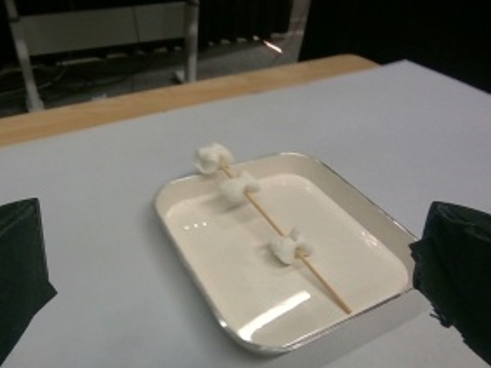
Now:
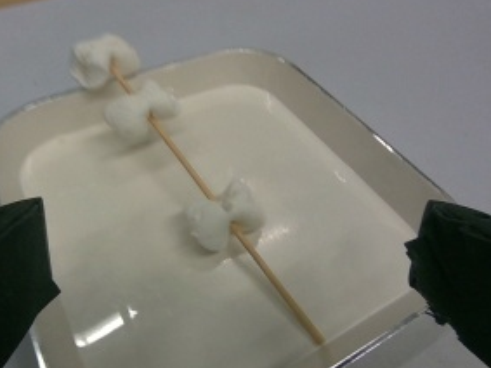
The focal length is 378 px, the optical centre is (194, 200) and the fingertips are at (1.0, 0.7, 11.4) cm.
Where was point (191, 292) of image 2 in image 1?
[275, 286]
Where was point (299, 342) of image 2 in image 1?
[337, 312]
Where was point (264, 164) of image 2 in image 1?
[310, 221]
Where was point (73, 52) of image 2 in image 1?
[197, 153]
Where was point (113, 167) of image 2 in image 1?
[219, 219]
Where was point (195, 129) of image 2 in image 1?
[266, 199]
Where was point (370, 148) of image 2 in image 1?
[374, 215]
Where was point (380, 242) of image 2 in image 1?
[383, 267]
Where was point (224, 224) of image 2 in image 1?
[293, 249]
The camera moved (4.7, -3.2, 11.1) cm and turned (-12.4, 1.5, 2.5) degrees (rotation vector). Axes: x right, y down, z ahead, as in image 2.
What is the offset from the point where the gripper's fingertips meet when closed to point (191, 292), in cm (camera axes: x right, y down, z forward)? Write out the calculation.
In image 1: (275, 286)
Lens distortion: small
Corrected for the turn = (275, 286) rotated by (12.4, -1.5, -2.5) degrees = (265, 199)
Shift in y = 199 - 292 = -93 px
Pixels from centre = 199 - 200 = -1 px
Depth = (focal length * move down - pixels from centre * move ahead) / shift = (378 * (-3.2) - (-1) * 11.1) / (-93) = (-1209.6 - (-11.1)) / (-93) = -1198.5 / (-93) = 12.9 cm
Right of the camera = (x - centre x) * depth / focal length = (191 - 194) * 12.9 / 378 = -0.1 cm
Down from the camera = (y - centre y) * depth / focal length = (292 - 200) * 12.9 / 378 = 3.1 cm
Offset = (right, down, depth) - fingertips = (-0.1, 3.1, 12.9) - (1.0, 0.7, 11.4) = (-1.1, 2.4, 1.5) cm
Would the fingertips close on that exact spot? no
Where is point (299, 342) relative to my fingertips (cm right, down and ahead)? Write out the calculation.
In image 1: (337, 312)
Lens distortion: small
Corrected for the turn = (337, 312) rotated by (12.4, -1.5, -2.5) degrees = (324, 221)
Shift in y = 221 - 342 = -121 px
Pixels from centre = 221 - 200 = 21 px
Depth = (focal length * move down - pixels from centre * move ahead) / shift = (378 * (-3.2) - 21 * 11.1) / (-121) = (-1209.6 - 233.1) / (-121) = -1442.7 / (-121) = 11.9 cm
Right of the camera = (x - centre x) * depth / focal length = (299 - 194) * 11.9 / 378 = 3.3 cm
Down from the camera = (y - centre y) * depth / focal length = (342 - 200) * 11.9 / 378 = 4.5 cm
Offset = (right, down, depth) - fingertips = (3.3, 4.5, 11.9) - (1.0, 0.7, 11.4) = (2.3, 3.8, 0.5) cm
Would the fingertips close on that exact spot? no
